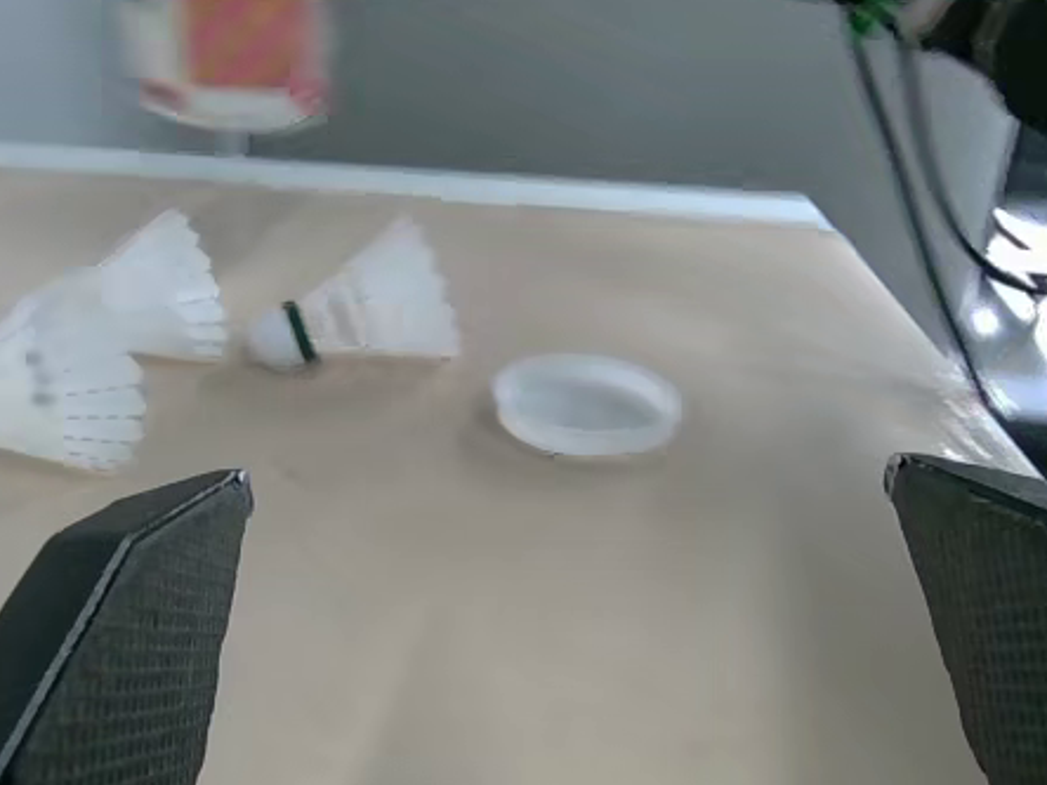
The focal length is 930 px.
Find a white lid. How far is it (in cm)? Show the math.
Position in the image: (567, 404)
Endpoints: (496, 405), (680, 405)
Size in pixels = 680 − 496 = 184 px
Physical size ≈ 7.0 cm
Depth = focal length × physical size ÷ size in pixels = 930 × 7.0 ÷ 184 = 35.4 cm
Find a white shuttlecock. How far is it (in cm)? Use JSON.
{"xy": [383, 309], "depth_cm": 36.6}
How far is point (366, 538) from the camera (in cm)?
26.6
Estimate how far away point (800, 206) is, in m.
0.673
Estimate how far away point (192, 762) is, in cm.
8.2
